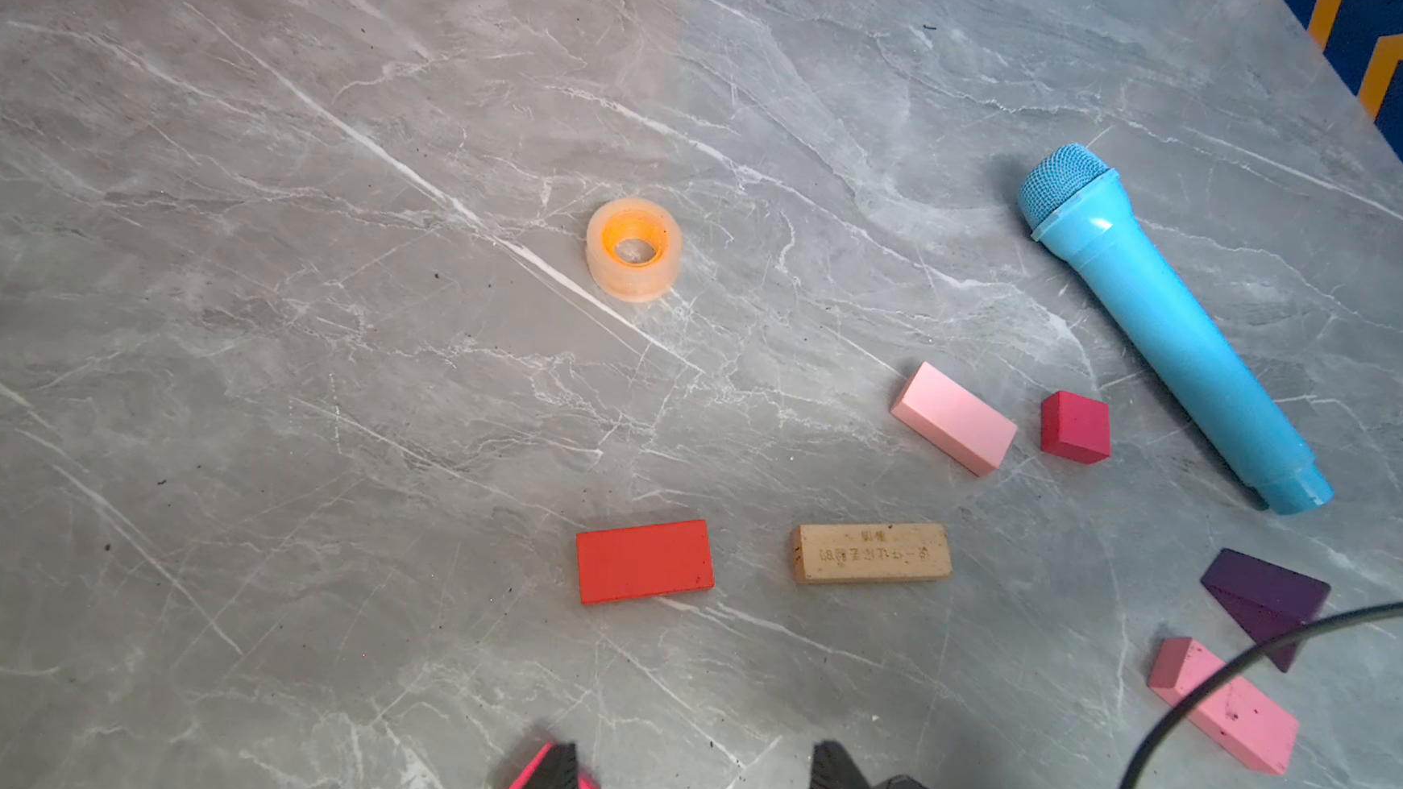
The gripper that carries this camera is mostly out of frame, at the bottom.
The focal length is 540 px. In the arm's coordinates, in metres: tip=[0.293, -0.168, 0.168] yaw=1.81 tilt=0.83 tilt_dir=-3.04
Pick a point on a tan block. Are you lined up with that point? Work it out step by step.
Tan block: at (863, 550)
Spot straight below the gripper: (641, 721)
Gap right in the image ≈ 0.104 m
Gap up in the image ≈ 0.069 m
Image right, in the arm's axes = (cos(yaw), sin(yaw)) = (cos(1.81), sin(1.81)) = (-0.237, 0.972)
Image up, in the arm's axes = (-sin(yaw), cos(yaw)) = (-0.972, -0.237)
Move = gap right · image right + gap up · image up = 0.104 · (-0.237, 0.972) + 0.069 · (-0.972, -0.237) = (-0.092, 0.085) m
Target = tip + move = (0.293, -0.168) + (-0.092, 0.085) = (0.201, -0.083) m
Length of the move = √((-0.092)² + 0.085²) = 0.125 m
Lined up (within 0.02 m)? 0.125 ≥ 0.02, so no
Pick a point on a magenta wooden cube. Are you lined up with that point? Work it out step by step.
Magenta wooden cube: at (1078, 437)
Spot straight below the gripper: (641, 721)
Gap right in the image ≈ 0.235 m
Gap up in the image ≈ 0.130 m
Image right, in the arm's axes = (cos(yaw), sin(yaw)) = (cos(1.81), sin(1.81)) = (-0.237, 0.972)
Image up, in the arm's axes = (-sin(yaw), cos(yaw)) = (-0.972, -0.237)
Move = gap right · image right + gap up · image up = 0.235 · (-0.237, 0.972) + 0.130 · (-0.972, -0.237) = (-0.182, 0.198) m
Target = tip + move = (0.293, -0.168) + (-0.182, 0.198) = (0.111, 0.030) m
Length of the move = √((-0.182)² + 0.198²) = 0.269 m
Lined up (within 0.02 m)? 0.269 ≥ 0.02, so no
